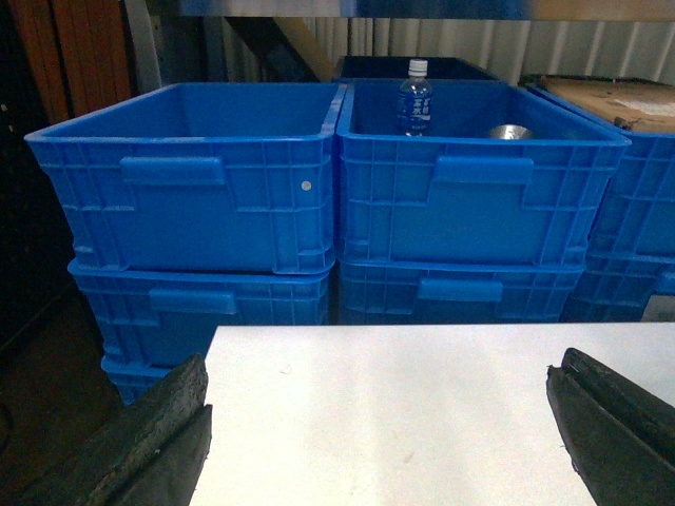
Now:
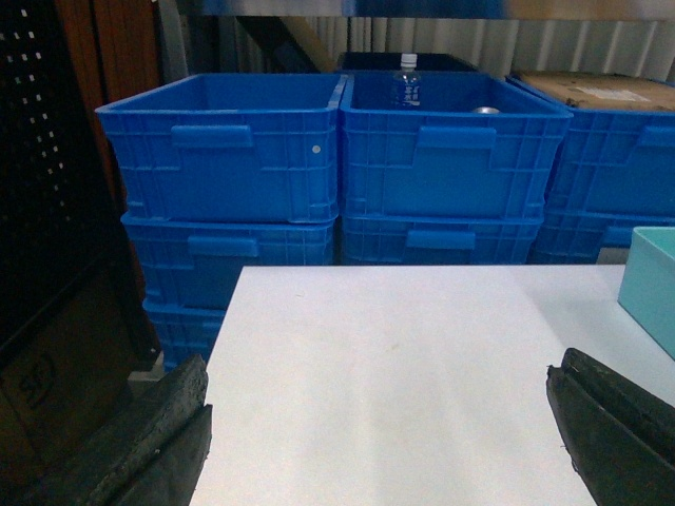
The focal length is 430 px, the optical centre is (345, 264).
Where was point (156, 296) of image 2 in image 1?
[117, 355]
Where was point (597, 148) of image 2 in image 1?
[655, 179]
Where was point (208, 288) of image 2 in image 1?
[178, 347]
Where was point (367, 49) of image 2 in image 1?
[369, 52]
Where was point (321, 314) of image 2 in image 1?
[311, 402]
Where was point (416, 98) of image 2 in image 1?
[426, 112]
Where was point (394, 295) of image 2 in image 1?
[406, 371]
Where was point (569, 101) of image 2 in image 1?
[617, 121]
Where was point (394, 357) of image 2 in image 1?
[409, 476]
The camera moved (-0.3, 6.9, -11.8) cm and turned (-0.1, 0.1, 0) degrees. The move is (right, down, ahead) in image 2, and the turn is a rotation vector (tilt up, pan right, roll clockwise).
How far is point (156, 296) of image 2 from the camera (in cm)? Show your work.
In image 1: (117, 355)
Lens distortion: small
Corrected for the turn = (117, 355) rotated by (0.1, -0.1, 0) degrees = (116, 354)
Parallax in y = 354 - 296 = 58 px
Pixels from centre = 354 - 264 = 90 px
Depth = (focal length * move down - pixels from centre * move ahead) / parallax = (430 * 6.9 - 90 * (-11.8)) / 58 = (2967 - (-1062)) / 58 = 4029 / 58 = 69.5 cm
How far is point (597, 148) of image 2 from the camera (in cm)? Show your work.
In image 1: (655, 179)
Lens distortion: small
Corrected for the turn = (655, 179) rotated by (0.1, -0.1, 0) degrees = (654, 178)
Parallax in x = 654 - 597 = 57 px
Pixels from centre = 654 - 345 = 309 px
Depth = (focal length * move right - pixels from centre * move ahead) / parallax = (430 * (-0.3) - 309 * (-11.8)) / 57 = (-129 - (-3646.2)) / 57 = 3517.2 / 57 = 61.7 cm
